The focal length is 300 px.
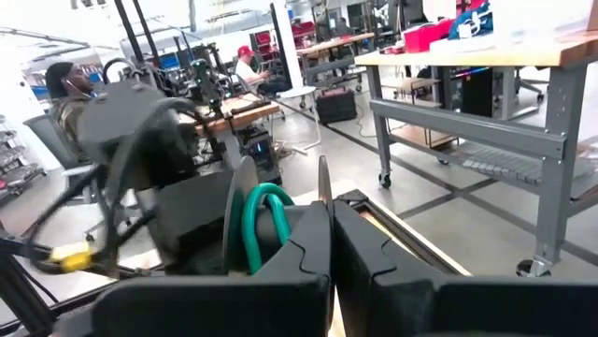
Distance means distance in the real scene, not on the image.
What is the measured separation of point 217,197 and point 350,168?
2741 mm

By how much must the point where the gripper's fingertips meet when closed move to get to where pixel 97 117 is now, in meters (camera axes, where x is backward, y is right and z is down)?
(-0.106, -0.155, -0.053)

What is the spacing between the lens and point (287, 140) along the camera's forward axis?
4.18m

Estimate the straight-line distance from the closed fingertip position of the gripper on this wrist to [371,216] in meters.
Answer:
0.64

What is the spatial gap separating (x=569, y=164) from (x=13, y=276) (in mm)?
1575

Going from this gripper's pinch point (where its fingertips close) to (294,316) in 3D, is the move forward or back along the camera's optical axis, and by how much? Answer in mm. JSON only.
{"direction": "back", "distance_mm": 75}

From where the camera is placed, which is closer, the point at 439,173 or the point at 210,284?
the point at 210,284

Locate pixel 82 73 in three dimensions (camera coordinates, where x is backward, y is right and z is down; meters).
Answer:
(-2.312, -1.667, -0.714)

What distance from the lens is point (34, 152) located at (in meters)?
4.67

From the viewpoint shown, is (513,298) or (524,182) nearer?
(513,298)

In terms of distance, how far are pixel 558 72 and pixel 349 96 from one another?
11.007ft

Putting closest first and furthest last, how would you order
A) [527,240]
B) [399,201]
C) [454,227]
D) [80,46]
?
[527,240] → [454,227] → [399,201] → [80,46]

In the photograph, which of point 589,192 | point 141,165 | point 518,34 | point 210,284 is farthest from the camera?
point 589,192

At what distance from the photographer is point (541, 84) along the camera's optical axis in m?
3.52

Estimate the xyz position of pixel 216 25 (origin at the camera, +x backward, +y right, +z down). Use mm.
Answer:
(-4848, -1320, -2260)

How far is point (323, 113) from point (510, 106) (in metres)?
2.23

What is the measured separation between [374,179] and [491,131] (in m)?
1.37

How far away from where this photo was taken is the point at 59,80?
2.24 m

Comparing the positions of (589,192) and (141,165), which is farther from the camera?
(589,192)

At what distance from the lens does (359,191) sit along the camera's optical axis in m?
0.80

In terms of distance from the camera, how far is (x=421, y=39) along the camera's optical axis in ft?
4.81

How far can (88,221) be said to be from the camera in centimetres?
302.0

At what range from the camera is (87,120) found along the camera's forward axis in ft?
0.70

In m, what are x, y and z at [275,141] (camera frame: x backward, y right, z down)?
(-4.158, -0.315, -0.331)

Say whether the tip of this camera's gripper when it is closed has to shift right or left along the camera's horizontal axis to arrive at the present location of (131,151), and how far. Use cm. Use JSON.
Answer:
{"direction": "left", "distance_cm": 12.5}

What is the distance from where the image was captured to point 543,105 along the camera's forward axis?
3.17 m

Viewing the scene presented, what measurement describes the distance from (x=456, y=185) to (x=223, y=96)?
209.2 cm
